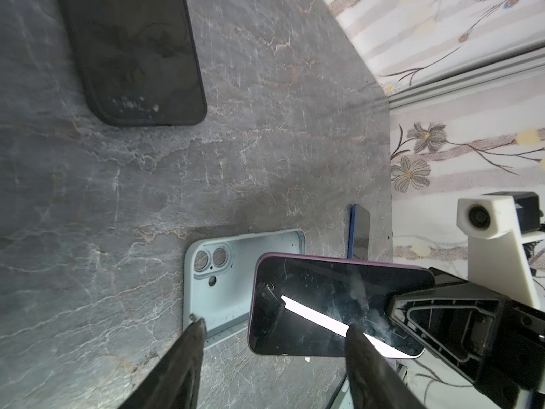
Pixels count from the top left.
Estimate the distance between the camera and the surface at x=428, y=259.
approximately 63.3 centimeters

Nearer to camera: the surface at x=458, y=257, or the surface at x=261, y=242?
the surface at x=261, y=242

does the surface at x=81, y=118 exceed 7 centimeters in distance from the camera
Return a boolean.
true

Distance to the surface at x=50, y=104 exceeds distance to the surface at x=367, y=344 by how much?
approximately 4.2 centimeters

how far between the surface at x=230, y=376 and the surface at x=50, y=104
approximately 21.4 centimeters

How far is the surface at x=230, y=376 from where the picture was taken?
approximately 19.6 centimeters

